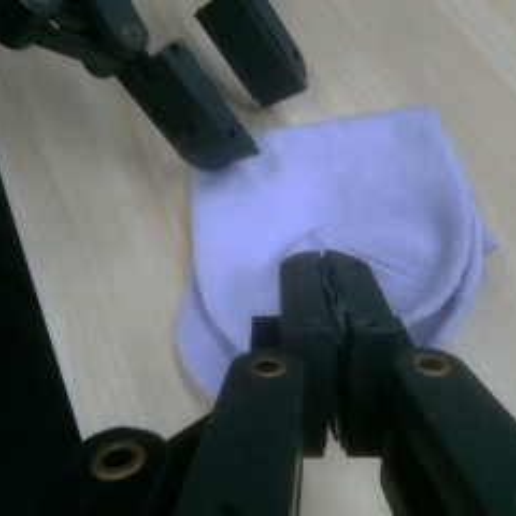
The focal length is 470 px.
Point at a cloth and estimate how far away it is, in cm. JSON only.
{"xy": [338, 183], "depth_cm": 14.8}
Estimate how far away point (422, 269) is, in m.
0.130
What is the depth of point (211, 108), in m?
0.142
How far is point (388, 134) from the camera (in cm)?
15.8
